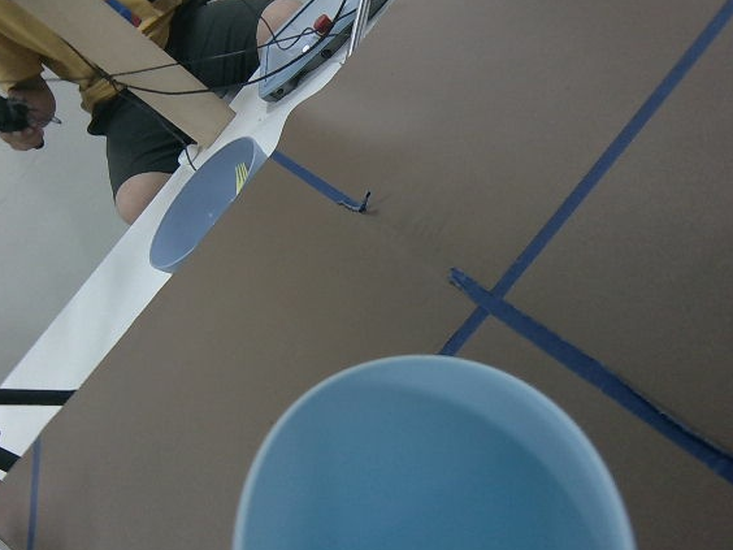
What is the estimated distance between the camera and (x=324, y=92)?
2.067 feet

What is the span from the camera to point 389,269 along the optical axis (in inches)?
15.28

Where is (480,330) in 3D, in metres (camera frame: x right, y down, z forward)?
(0.058, 0.028, 0.306)

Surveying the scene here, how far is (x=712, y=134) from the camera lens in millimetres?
274

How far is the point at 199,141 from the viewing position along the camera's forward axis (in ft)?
3.87

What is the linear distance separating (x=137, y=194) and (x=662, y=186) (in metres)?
1.20

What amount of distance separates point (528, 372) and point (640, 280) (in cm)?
6.3

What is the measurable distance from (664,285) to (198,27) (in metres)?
1.42

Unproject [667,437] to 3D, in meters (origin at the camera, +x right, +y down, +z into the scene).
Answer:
(0.109, 0.059, 0.215)

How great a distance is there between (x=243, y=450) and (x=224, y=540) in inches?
2.20

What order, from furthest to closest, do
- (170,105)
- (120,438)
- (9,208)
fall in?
(9,208)
(170,105)
(120,438)

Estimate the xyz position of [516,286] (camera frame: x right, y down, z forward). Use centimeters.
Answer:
(7.6, 0.6, 30.5)

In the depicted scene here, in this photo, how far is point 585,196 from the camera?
30.6 centimetres

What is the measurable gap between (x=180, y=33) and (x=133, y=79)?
1.425 ft

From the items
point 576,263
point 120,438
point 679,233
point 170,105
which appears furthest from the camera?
point 170,105

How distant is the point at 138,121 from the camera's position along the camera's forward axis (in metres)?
1.38

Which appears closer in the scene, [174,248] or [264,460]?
[264,460]

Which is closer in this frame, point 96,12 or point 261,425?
point 261,425

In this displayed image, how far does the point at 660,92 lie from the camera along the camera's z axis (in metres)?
0.31

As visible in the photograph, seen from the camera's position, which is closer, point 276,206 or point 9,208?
point 276,206

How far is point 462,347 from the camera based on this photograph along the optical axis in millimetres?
308

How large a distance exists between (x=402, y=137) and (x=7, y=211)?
2.19 metres

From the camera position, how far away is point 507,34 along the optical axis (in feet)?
1.47
